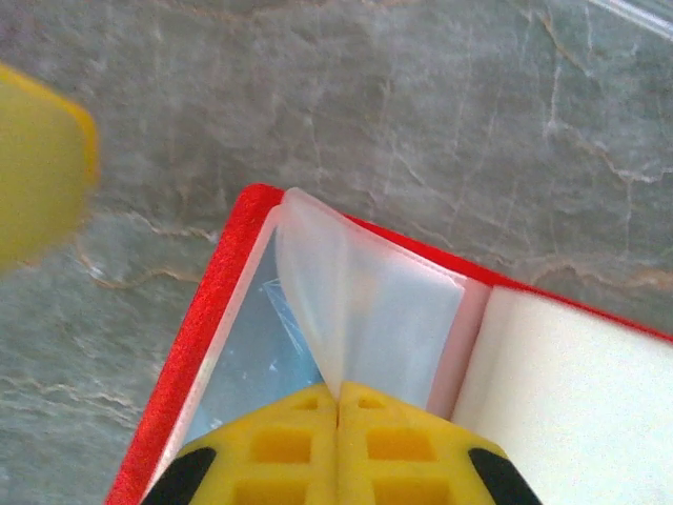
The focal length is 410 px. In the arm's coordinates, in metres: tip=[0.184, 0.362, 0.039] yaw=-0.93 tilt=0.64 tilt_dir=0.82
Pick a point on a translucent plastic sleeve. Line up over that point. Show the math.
Translucent plastic sleeve: at (358, 305)
Where the gripper would land: (353, 387)
Error right in the image ~ 0.002 m
Error up in the image ~ 0.023 m
Image right, in the arm's axes = (cos(yaw), sin(yaw)) = (cos(-0.93), sin(-0.93)) = (0.598, -0.802)
Image up, in the arm's axes = (-sin(yaw), cos(yaw)) = (0.802, 0.598)
Move = error right * image right + error up * image up = 0.002 * (0.598, -0.802) + 0.023 * (0.802, 0.598) = (0.020, 0.012) m
Target = tip + move = (0.184, 0.362) + (0.020, 0.012) = (0.204, 0.374) m
Length of the move = sqrt(0.020**2 + 0.012**2) = 0.023 m
Already lined up (within 0.02 m)? 0.023 >= 0.02, so no
